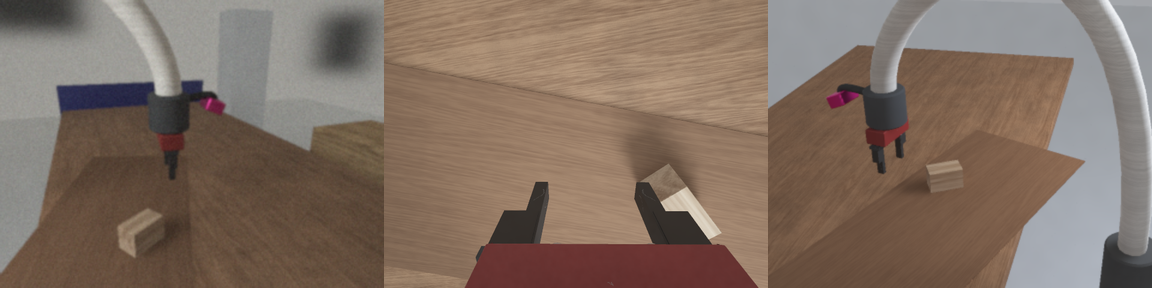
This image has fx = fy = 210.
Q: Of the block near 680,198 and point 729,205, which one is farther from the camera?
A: point 729,205
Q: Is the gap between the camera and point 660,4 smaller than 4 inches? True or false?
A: false
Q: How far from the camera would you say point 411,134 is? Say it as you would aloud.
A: nine inches
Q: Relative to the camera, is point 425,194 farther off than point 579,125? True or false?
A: true
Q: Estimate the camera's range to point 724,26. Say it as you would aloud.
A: seven inches
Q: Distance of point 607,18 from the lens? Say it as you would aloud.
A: seven inches
